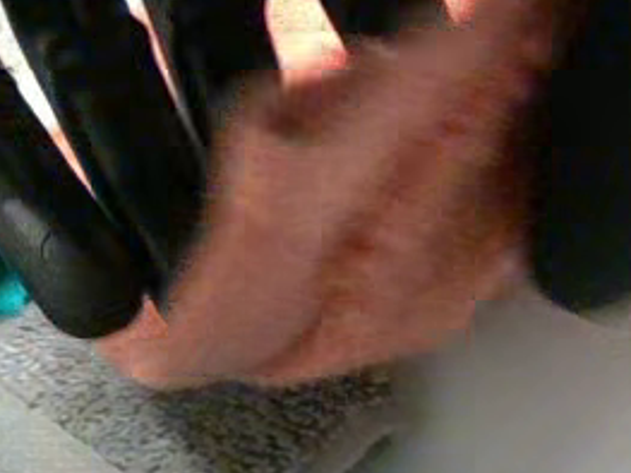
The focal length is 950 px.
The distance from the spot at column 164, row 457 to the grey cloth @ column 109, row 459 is 11mm.
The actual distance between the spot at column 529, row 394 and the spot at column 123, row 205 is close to 64mm.
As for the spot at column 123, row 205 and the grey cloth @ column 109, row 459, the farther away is the grey cloth @ column 109, row 459.
